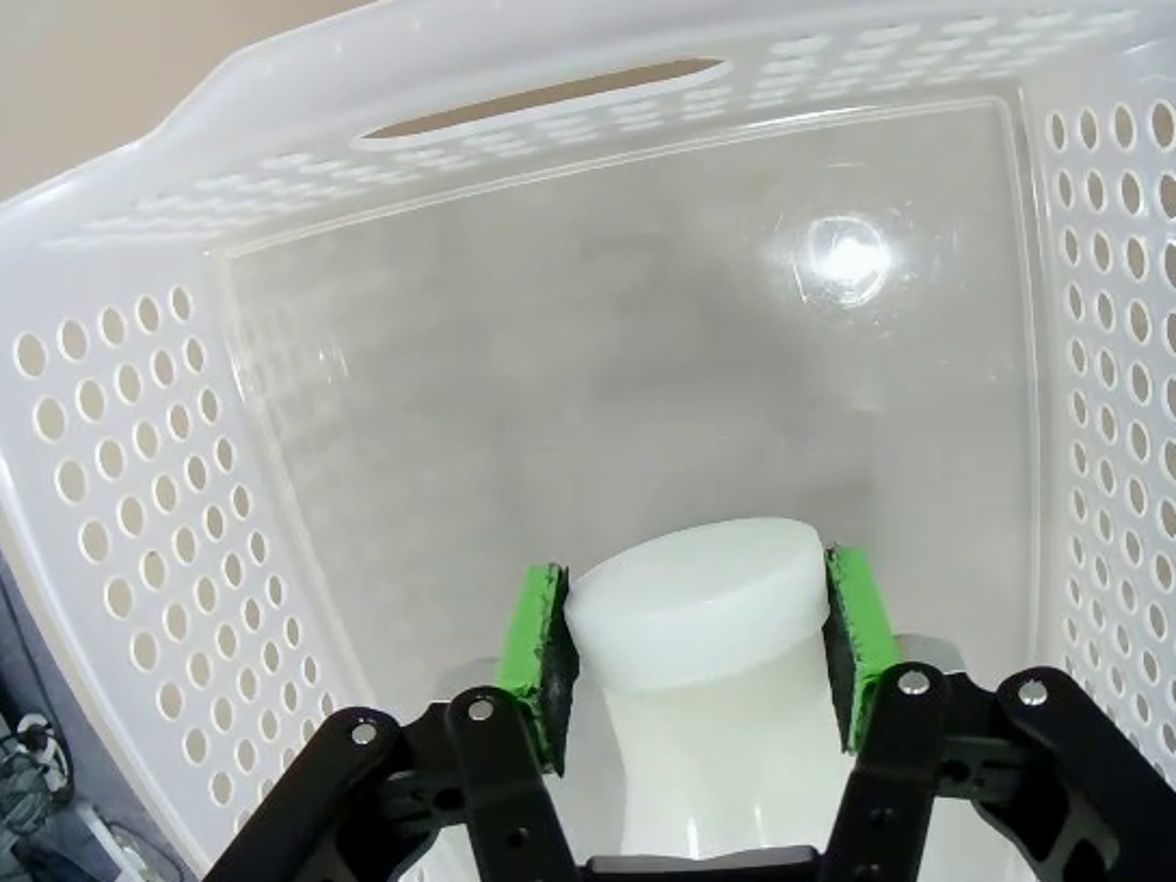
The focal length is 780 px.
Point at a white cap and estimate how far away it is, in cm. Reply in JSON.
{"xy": [710, 602], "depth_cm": 12.9}
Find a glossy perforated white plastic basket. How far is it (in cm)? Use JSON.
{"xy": [887, 245], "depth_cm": 16.0}
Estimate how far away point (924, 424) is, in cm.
17.0
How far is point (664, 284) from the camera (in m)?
0.16
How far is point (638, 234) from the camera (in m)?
0.16
